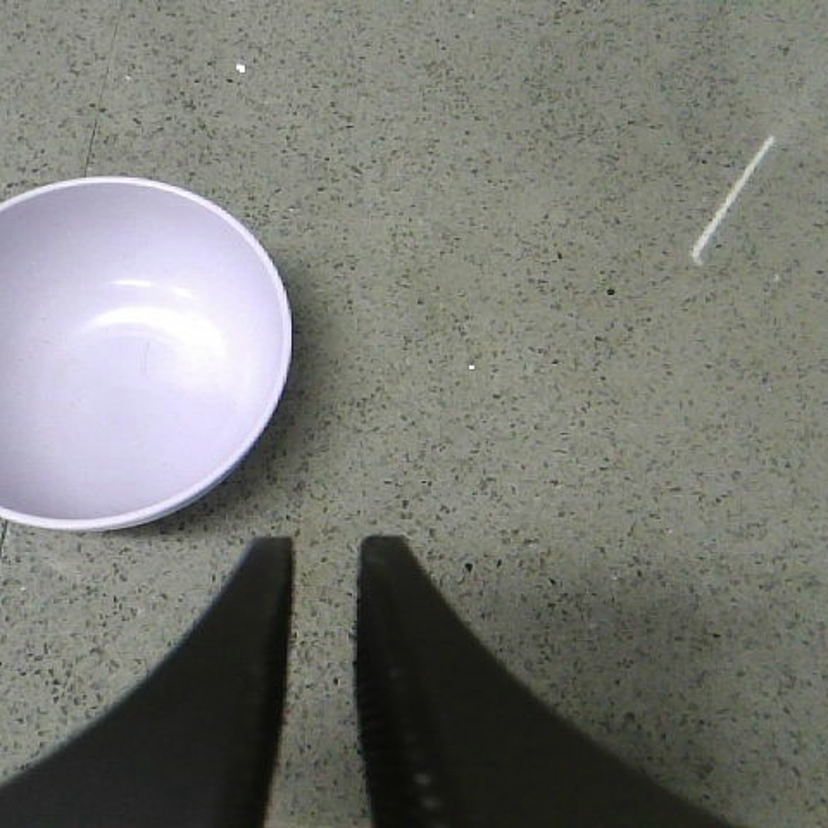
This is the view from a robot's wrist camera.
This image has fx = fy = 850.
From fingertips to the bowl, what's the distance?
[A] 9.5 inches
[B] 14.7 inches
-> A
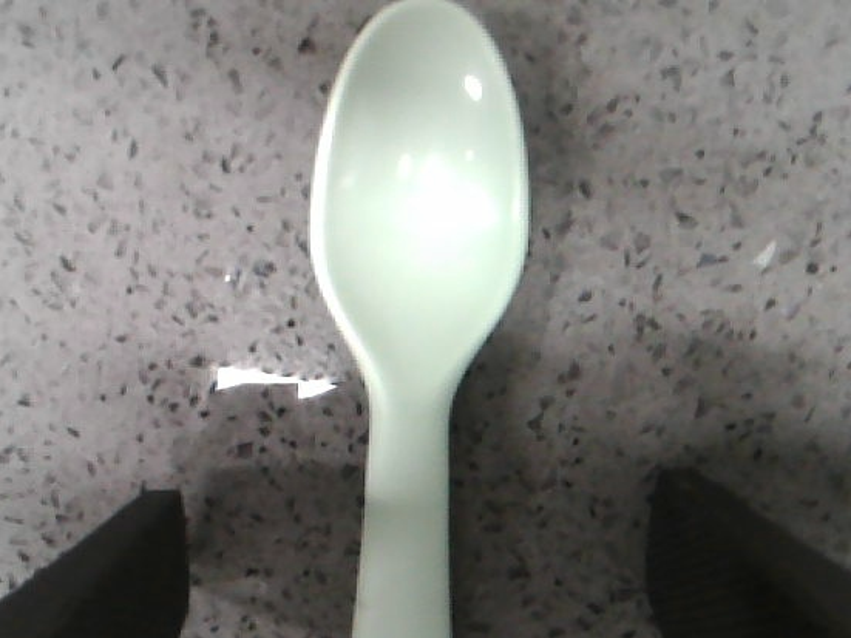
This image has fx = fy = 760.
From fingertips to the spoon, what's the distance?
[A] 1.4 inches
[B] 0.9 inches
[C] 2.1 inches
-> C
